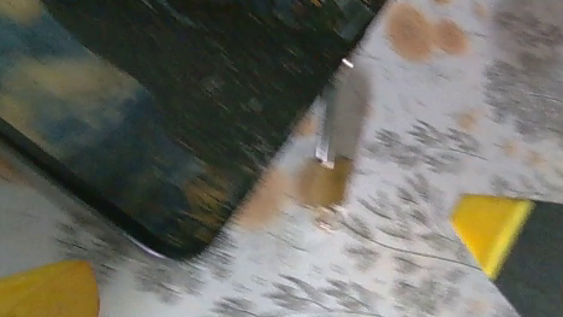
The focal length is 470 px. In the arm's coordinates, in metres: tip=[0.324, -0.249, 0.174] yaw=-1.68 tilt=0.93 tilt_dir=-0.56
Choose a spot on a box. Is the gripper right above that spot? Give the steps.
Box: pixel (173, 0)
Going straight down, the gripper lands at: (162, 284)
Gap right in the picture ≈ -0.025 m (as if seen from straight overhead; perspective puts the point's pixel right of the landing spot)
Gap up in the picture ≈ 0.098 m
Picture right, in the arm's axes = (cos(yaw), sin(yaw)) = (cos(-1.68), sin(-1.68)) = (-0.109, -0.994)
Picture up, in the arm's axes = (-sin(yaw), cos(yaw)) = (0.994, -0.109)
Move = gap right × picture right + gap up × picture up = -0.025 × (-0.109, -0.994) + 0.098 × (0.994, -0.109) = (0.100, 0.014) m
Goal = tip + move = (0.324, -0.249) + (0.100, 0.014) = (0.424, -0.235) m
Distance to move = √(0.100² + 0.014²) = 0.101 m
Lined up (within 0.02 m)? 0.101 ≥ 0.02, so no
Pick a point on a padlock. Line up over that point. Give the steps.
Padlock: pixel (324, 181)
Going straight down, the gripper lands at: (162, 284)
Gap right in the picture ≈ 0.087 m
Gap up in the picture ≈ 0.057 m
Picture right, in the arm's axes = (cos(yaw), sin(yaw)) = (cos(-1.68), sin(-1.68)) = (-0.109, -0.994)
Picture up, in the arm's axes = (-sin(yaw), cos(yaw)) = (0.994, -0.109)
Move = gap right × picture right + gap up × picture up = 0.087 × (-0.109, -0.994) + 0.057 × (0.994, -0.109) = (0.047, -0.093) m
Goal = tip + move = (0.324, -0.249) + (0.047, -0.093) = (0.371, -0.342) m
Distance to move = √(0.047² + (-0.093)²) = 0.104 m
Lined up before moving (within 0.02 m)? 0.104 ≥ 0.02, so no
